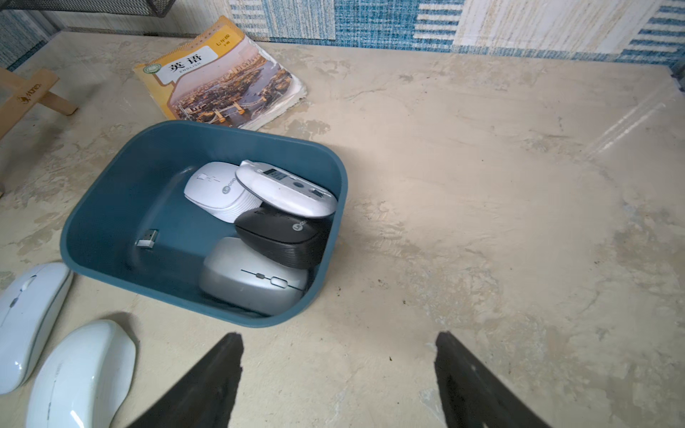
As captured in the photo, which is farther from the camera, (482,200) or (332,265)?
(482,200)

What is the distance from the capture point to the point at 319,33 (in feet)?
1.481

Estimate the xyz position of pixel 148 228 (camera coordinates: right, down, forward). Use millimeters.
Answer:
(-224, 19, 284)

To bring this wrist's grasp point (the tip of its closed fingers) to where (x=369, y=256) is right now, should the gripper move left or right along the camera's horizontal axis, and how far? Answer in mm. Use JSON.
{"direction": "right", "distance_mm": 32}

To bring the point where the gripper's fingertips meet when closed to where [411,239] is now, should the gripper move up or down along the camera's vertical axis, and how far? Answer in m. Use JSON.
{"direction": "up", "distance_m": 0.022}

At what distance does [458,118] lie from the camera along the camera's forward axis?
336mm

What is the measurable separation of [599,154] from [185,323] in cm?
50.6

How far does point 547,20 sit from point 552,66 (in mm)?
66

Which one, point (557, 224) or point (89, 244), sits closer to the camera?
point (89, 244)

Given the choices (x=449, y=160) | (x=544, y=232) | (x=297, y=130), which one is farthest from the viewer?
(x=297, y=130)

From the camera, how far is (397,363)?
0.694 ft

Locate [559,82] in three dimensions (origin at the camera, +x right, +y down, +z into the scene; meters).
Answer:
(0.330, -0.180, 0.358)

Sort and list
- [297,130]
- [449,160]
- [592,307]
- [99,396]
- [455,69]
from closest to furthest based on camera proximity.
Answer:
[99,396], [592,307], [449,160], [297,130], [455,69]

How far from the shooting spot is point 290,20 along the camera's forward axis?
443mm

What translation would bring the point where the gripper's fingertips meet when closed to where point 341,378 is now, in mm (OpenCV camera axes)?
(2, 85, 114)

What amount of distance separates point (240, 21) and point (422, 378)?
59.9 cm

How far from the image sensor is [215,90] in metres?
0.379

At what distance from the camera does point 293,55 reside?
428 mm

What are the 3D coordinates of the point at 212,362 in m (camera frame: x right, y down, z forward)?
(-0.040, 0.045, 0.077)

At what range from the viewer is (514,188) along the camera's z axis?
0.282 meters

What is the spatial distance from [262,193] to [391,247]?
5.75 inches

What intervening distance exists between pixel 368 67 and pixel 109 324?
0.451 meters

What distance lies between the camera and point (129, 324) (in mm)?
240

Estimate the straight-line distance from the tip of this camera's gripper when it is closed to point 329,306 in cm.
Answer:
14.6

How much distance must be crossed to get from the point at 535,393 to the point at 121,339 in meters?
0.364

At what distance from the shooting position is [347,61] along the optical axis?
1.346ft

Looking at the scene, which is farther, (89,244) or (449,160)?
(449,160)
